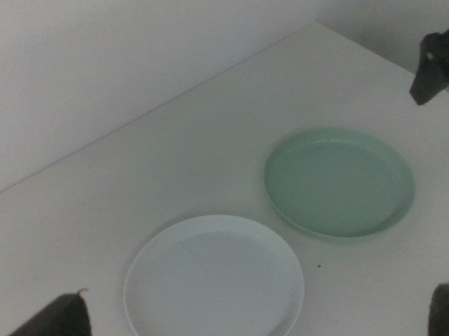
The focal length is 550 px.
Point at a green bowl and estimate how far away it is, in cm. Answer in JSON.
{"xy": [340, 183], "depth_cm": 71.0}
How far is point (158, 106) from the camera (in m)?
0.833
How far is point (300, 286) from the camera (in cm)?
60.0
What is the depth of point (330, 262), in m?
0.635
